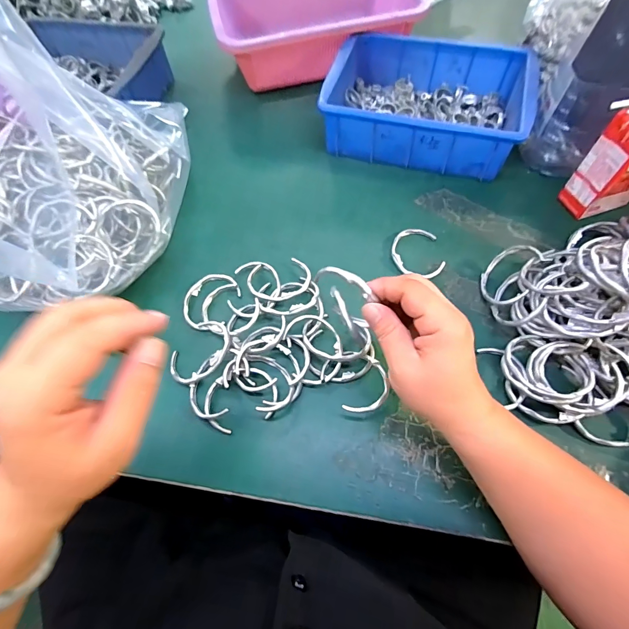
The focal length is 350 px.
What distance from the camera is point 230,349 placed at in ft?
1.115

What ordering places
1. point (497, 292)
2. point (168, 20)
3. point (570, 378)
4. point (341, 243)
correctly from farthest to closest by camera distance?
point (168, 20) → point (341, 243) → point (497, 292) → point (570, 378)

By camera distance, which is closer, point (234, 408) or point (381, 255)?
point (234, 408)

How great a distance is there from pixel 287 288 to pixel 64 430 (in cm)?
25.2

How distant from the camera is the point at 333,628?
202 millimetres

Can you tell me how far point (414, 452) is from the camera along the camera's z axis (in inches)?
11.98

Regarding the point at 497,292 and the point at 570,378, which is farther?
the point at 497,292

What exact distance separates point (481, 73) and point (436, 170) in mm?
161

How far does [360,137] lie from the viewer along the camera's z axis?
43.9 cm

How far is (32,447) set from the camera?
0.157m

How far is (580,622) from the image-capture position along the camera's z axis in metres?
0.222

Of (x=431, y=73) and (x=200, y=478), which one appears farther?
(x=431, y=73)

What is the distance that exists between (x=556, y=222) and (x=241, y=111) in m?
0.453

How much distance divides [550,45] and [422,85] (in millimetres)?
154

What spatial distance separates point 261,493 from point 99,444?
6.54 inches

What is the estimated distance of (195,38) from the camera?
25.18 inches

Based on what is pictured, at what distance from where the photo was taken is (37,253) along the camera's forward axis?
33.3 centimetres

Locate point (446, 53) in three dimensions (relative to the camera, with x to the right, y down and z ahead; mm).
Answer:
(177, -348, 469)

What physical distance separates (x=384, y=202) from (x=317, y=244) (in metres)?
0.100

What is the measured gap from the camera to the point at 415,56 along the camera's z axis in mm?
483

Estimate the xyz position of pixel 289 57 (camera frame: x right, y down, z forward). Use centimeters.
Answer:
(-3.5, -36.2, 49.5)

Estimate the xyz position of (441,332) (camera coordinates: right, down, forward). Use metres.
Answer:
(0.083, 0.012, 0.229)

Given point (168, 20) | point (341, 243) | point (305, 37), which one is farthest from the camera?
point (168, 20)
